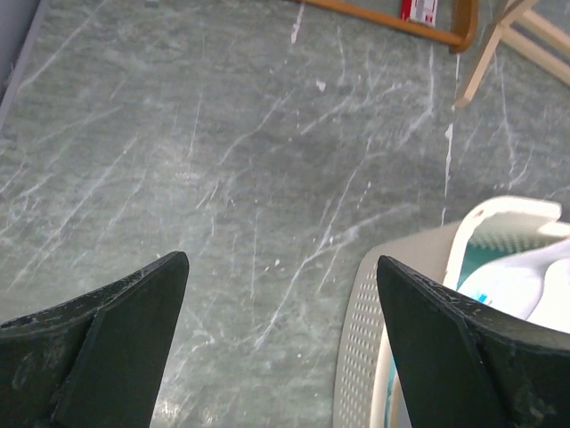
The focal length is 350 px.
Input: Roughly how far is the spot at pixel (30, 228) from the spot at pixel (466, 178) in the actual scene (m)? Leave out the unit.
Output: 0.500
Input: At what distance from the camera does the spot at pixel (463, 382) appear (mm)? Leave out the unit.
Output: 77
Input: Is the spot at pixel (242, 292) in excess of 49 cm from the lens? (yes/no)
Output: No
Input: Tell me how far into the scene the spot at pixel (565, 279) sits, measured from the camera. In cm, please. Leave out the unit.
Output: 27.7
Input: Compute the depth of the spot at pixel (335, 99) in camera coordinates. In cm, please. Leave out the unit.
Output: 42.8
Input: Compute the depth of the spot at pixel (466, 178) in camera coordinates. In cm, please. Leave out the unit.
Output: 44.1
